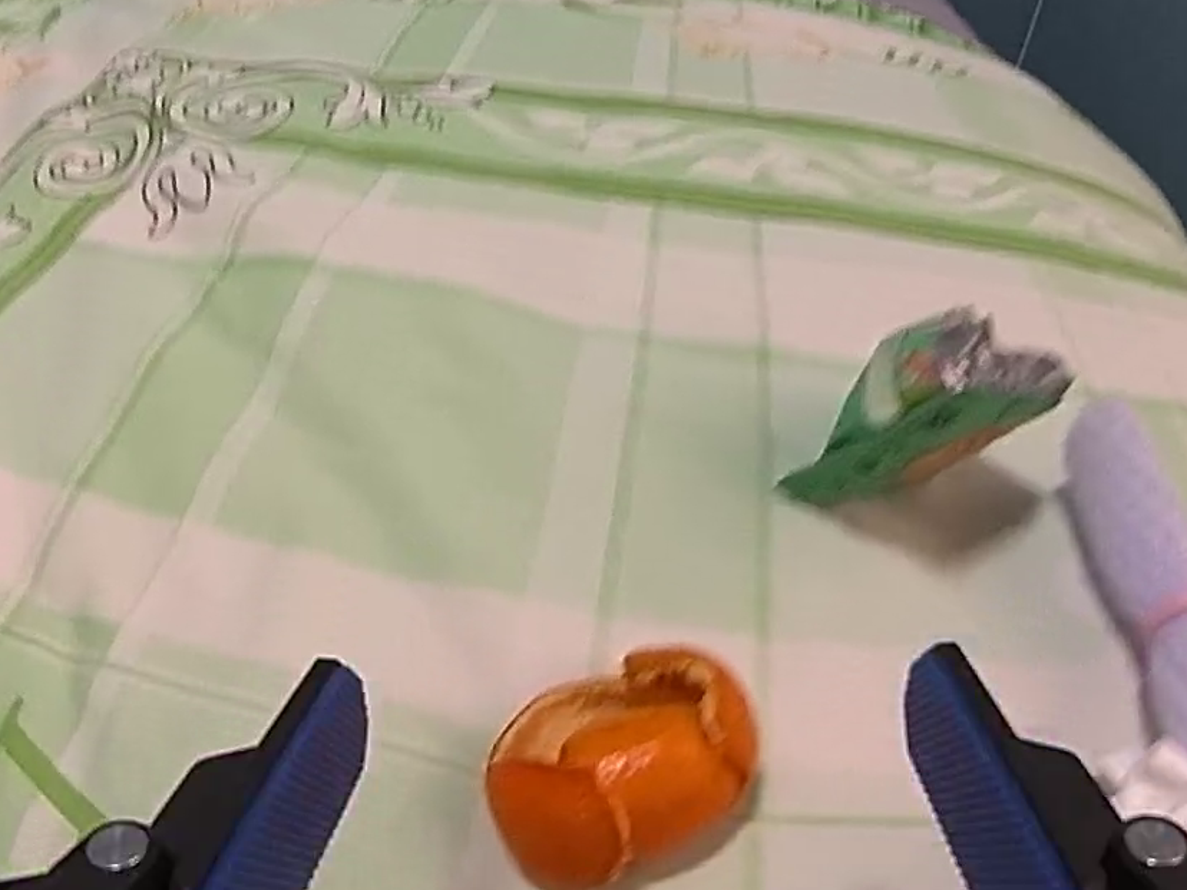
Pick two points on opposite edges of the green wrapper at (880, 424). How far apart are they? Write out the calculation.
Physical size: about 7.9 cm
Edges: (778, 483), (1009, 350)
Size in pixels = sqrt((1009 - 778)^2 + (483 - 350)^2) = 267 px
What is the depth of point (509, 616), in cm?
22.8
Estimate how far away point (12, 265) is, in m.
0.302
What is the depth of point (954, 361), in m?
0.225
